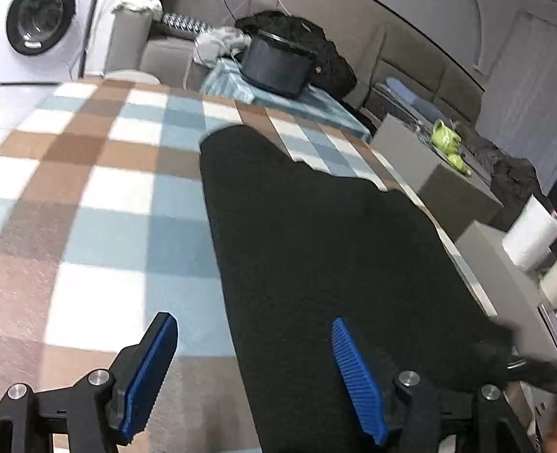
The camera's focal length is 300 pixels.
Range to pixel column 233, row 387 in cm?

19.8 centimeters

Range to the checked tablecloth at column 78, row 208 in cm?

25.6 centimeters

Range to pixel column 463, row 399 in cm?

6.7 centimeters

